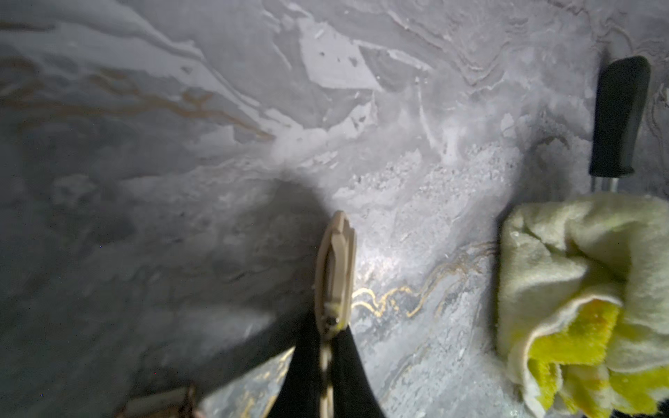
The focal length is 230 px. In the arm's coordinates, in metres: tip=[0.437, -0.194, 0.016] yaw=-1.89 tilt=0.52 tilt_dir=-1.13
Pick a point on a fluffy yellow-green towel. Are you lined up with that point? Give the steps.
Fluffy yellow-green towel: at (584, 328)
Where the gripper would land: (325, 322)
Error right in the picture ≈ 0.139 m
Error up in the picture ≈ -0.020 m
Picture right, in the arm's axes = (cos(yaw), sin(yaw)) = (cos(-1.89), sin(-1.89)) = (-0.314, -0.949)
Picture up, in the arm's axes = (-sin(yaw), cos(yaw)) = (0.949, -0.314)
Move = error right * picture right + error up * picture up = 0.139 * (-0.314, -0.949) + (-0.020) * (0.949, -0.314) = (-0.063, -0.126) m
Target = tip + move = (0.437, -0.194) + (-0.063, -0.126) = (0.374, -0.320) m
Length of the move = sqrt((-0.063)^2 + (-0.126)^2) = 0.141 m
Lined up (within 0.02 m)? 0.141 >= 0.02, so no
